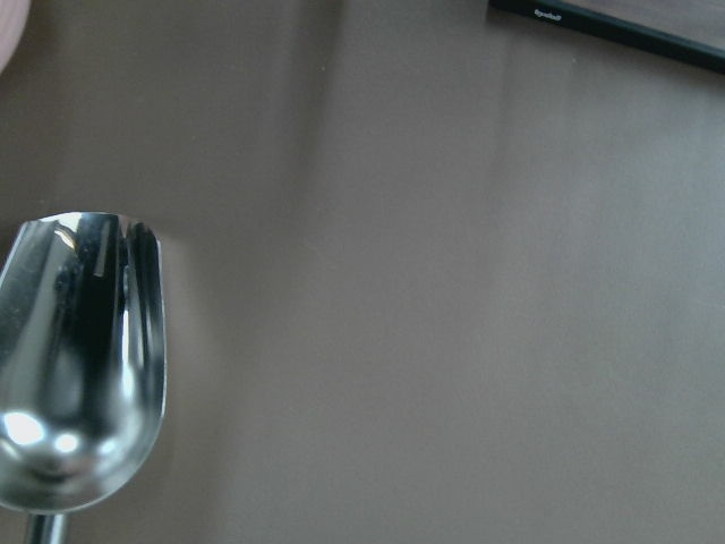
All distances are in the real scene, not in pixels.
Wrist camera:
Prompt: Checking: how far is the spot at (220,122) from the spot at (525,183)?
Response: Roughly 17.6 centimeters in a straight line.

Prompt: Could you check if the spot at (561,513) is closer to the camera than 40 centimeters?
Response: yes

Prompt: Now find how far the spot at (561,513) is from the spot at (462,221).
Response: It's about 18.2 centimeters.

Prompt: Depth reading at the spot at (518,154)?
Response: 30.4 centimeters or so.

Prompt: depth from camera for the spot at (462,221)
Response: Around 30.1 centimeters.

Prompt: The spot at (270,117) is how far from the camera?
Response: Close to 29.1 centimeters.

Prompt: How far is it from the spot at (518,154) over to the spot at (270,117)?
Response: Estimated: 14.3 centimeters.

